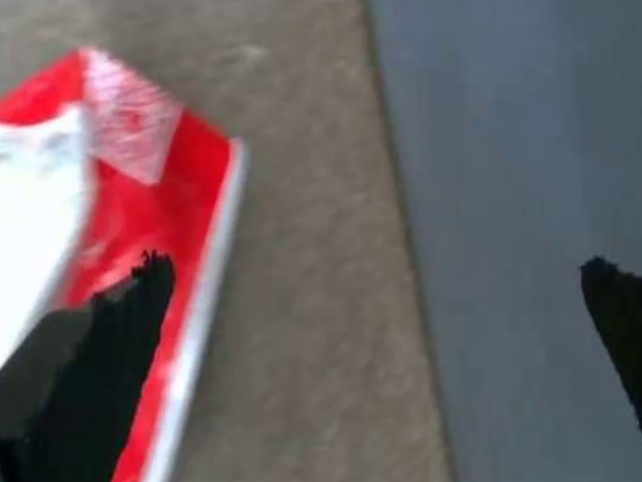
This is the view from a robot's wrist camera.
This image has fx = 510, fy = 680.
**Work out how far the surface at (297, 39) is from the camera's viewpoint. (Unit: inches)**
9.7 inches.

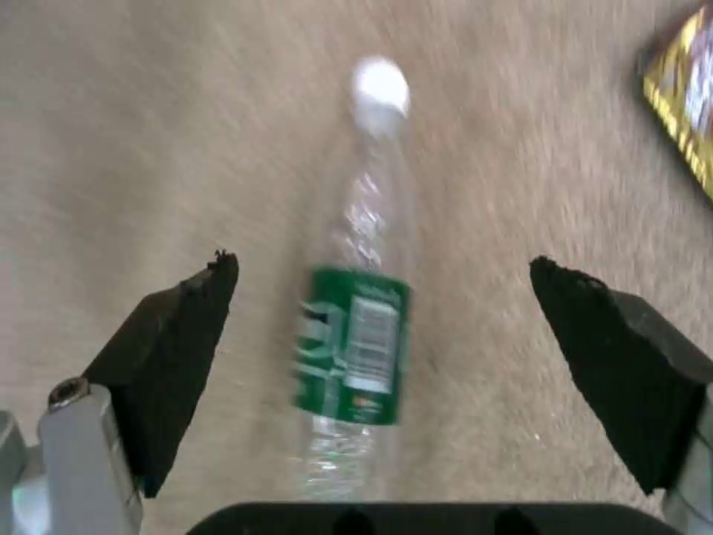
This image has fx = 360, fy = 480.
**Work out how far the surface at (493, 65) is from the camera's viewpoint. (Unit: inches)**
9.3 inches.

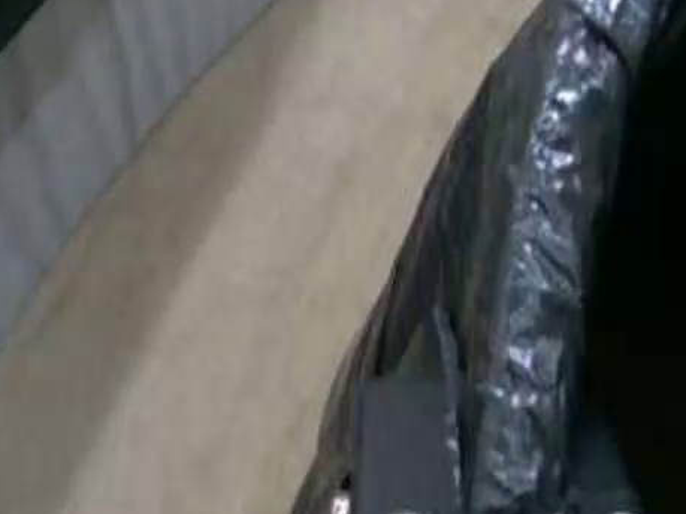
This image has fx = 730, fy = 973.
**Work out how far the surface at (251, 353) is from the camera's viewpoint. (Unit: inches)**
22.8 inches.

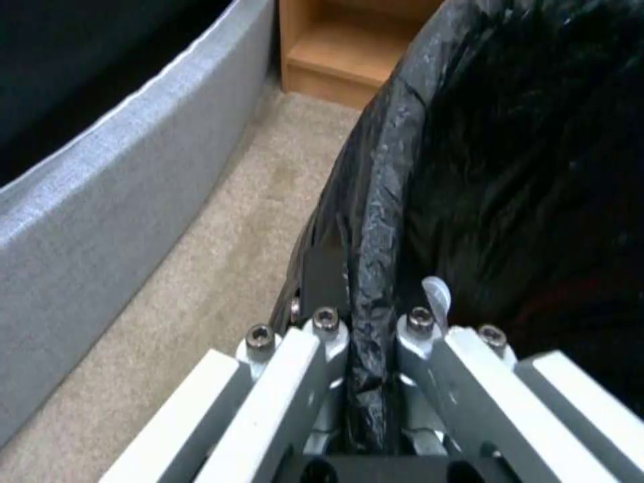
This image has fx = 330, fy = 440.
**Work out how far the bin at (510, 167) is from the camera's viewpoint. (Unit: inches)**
7.7 inches.

